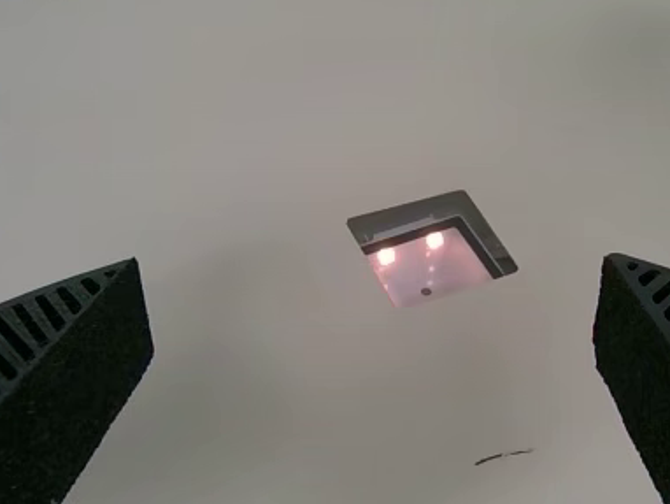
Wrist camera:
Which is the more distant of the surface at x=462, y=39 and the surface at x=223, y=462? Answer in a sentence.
Of the pair the surface at x=462, y=39 and the surface at x=223, y=462, the one farther out is the surface at x=462, y=39.
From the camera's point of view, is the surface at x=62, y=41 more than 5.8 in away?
Yes
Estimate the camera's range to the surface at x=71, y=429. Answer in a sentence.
In this image, the depth of the surface at x=71, y=429 is roughly 4.3 in.
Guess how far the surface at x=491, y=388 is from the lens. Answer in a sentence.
From where the picture was taken, the surface at x=491, y=388 is about 10.1 in away.
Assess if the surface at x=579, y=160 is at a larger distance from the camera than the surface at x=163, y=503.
Yes
